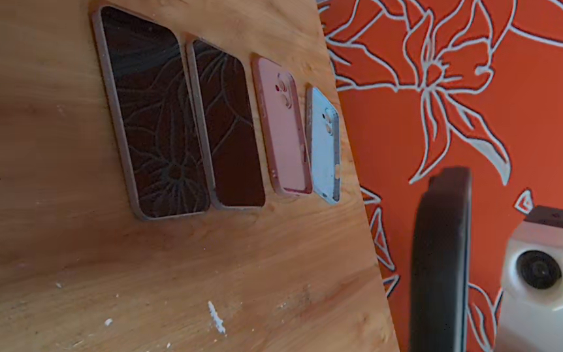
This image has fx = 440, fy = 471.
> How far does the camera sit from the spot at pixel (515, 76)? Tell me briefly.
It's roughly 655 millimeters from the lens.
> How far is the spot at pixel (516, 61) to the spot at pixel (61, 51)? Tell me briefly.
Roughly 610 millimeters in a straight line.
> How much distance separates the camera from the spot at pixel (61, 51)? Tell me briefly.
It's roughly 342 millimeters from the lens.
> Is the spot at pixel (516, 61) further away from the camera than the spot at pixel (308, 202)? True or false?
True
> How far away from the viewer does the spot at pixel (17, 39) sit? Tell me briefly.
The depth is 320 millimeters.
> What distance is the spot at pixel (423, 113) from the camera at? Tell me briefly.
It's roughly 739 millimeters from the lens.
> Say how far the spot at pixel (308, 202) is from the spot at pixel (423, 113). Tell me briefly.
Just about 303 millimeters.
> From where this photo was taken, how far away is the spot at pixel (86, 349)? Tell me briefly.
The spot at pixel (86, 349) sits about 300 millimeters away.
